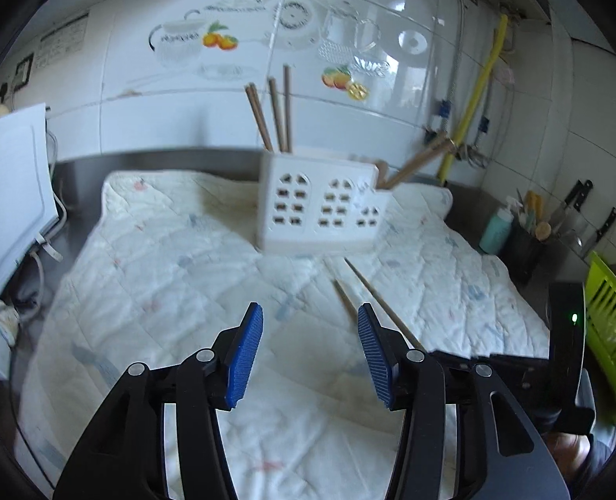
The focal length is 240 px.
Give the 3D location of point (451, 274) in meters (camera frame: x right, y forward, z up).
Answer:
(0.255, 0.376, -0.044)

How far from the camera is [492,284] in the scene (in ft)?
1.173

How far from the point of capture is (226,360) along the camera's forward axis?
73 mm

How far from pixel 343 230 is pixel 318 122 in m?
0.223

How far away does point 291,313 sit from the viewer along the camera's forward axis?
0.257 m

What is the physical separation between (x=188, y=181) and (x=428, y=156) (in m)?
0.389

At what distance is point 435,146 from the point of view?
11.07 inches

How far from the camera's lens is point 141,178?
34.7cm

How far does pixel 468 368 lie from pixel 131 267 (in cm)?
34.6

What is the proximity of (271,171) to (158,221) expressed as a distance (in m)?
0.229

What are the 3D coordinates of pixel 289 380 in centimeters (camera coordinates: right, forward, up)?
(-1.6, 18.9, -11.4)

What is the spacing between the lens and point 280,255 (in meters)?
0.342

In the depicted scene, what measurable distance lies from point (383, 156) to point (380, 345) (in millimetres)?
487

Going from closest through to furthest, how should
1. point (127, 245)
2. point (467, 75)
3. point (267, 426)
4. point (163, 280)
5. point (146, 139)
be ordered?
point (267, 426)
point (163, 280)
point (127, 245)
point (146, 139)
point (467, 75)

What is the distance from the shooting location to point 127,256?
0.893ft

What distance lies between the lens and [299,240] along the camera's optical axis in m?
0.339

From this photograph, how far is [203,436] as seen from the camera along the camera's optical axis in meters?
0.041

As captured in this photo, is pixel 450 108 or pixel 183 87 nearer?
pixel 183 87

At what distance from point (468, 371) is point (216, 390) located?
3.33 inches

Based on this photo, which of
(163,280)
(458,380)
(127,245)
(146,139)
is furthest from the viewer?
(146,139)

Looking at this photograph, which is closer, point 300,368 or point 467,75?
point 300,368

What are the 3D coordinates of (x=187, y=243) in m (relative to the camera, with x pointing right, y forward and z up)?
(-0.176, 0.323, 0.010)

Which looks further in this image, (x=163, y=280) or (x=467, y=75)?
(x=467, y=75)
